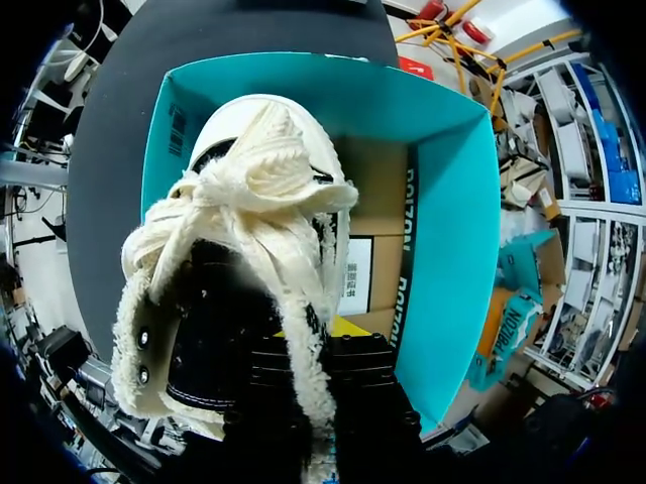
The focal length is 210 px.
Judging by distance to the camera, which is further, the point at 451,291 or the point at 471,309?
the point at 451,291

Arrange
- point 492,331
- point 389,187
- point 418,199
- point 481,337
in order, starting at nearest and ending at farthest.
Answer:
point 418,199
point 389,187
point 492,331
point 481,337

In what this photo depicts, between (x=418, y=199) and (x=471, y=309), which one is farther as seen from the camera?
(x=418, y=199)

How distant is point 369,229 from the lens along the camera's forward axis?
11.25 inches

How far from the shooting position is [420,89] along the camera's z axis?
0.438 ft

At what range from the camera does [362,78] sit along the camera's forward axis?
0.131 m

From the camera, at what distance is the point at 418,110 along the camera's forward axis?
0.561 feet

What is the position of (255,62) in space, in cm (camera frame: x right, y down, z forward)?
(-4.6, -12.3, 10.4)

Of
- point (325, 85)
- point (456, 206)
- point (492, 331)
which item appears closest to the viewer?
point (325, 85)

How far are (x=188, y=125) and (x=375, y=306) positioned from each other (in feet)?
1.065

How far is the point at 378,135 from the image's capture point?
0.844ft

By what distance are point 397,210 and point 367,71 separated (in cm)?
20.1

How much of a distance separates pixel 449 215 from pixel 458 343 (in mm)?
146

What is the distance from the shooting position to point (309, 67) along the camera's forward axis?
117 mm

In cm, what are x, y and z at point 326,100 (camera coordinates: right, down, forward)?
(0.3, -12.9, 16.8)

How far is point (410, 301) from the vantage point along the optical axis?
0.884ft

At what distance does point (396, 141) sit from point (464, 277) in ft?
0.673

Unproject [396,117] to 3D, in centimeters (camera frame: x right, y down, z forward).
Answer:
(8.0, -13.2, 19.5)

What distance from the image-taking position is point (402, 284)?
287 millimetres

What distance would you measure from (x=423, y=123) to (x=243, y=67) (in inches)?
7.66

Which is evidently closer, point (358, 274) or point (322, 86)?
point (322, 86)

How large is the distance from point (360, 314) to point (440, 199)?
0.194m

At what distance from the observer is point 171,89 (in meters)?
0.098
